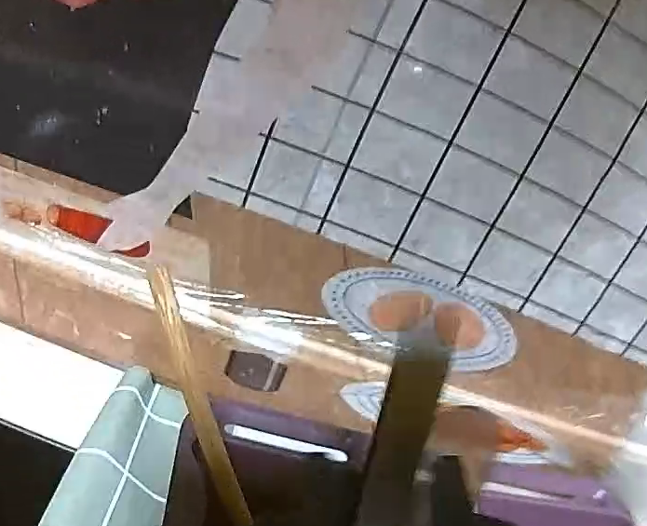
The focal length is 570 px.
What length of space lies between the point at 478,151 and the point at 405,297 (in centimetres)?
8.9

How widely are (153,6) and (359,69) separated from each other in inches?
4.06

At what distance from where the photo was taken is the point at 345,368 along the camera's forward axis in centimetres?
32.2

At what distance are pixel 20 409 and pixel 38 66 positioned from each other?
0.581 feet

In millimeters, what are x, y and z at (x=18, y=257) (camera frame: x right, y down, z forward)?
(-177, -7, 299)

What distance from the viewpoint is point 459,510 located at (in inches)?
3.79

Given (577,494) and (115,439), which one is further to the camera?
(115,439)

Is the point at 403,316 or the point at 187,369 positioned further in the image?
the point at 403,316

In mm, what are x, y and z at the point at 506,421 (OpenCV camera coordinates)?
(113, 97, 332)

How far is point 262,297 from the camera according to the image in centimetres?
31.2

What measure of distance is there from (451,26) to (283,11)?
0.076 meters

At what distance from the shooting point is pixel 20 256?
0.982ft

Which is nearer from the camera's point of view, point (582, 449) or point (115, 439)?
point (115, 439)

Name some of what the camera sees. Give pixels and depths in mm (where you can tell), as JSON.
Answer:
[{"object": "flat black utensil handle", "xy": [401, 445]}, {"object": "green checked cloth", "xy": [97, 500], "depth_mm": 231}, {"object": "thin wooden chopstick", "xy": [201, 408], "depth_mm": 141}, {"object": "purple tray", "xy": [545, 509], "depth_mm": 200}]

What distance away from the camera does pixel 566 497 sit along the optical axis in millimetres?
207

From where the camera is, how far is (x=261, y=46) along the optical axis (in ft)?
0.828

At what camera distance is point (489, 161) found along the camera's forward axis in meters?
0.271

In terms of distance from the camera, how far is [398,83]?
0.842 ft
